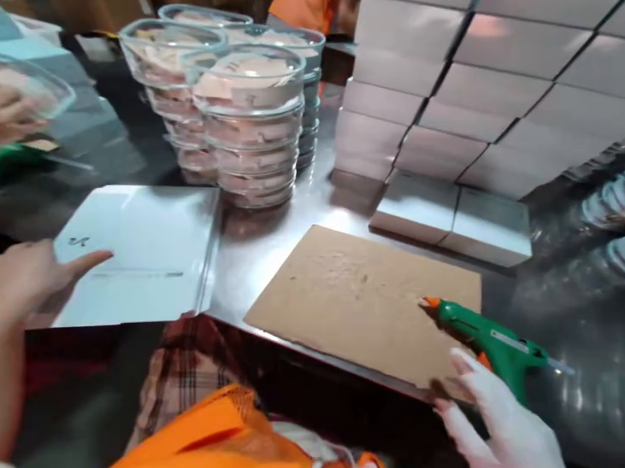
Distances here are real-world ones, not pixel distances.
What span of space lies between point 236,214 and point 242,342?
35.2 centimetres

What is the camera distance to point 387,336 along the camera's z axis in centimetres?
40.1

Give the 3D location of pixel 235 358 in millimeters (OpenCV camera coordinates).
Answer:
(-145, 310, 543)

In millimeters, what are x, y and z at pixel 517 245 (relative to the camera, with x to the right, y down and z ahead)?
(352, 26, 453)

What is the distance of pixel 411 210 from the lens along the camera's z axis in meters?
0.491

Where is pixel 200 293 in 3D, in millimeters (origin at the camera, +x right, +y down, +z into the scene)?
(-162, 114, 412)

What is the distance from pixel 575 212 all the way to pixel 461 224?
1.501 feet

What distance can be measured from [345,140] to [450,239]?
339mm

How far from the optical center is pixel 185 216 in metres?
0.468

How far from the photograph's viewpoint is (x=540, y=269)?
2.537 ft

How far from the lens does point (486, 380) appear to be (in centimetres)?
26.8

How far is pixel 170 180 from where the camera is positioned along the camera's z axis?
2.060ft

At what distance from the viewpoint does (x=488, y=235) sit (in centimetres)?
46.1

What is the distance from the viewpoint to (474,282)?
18.57 inches

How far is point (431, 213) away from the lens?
48.8cm
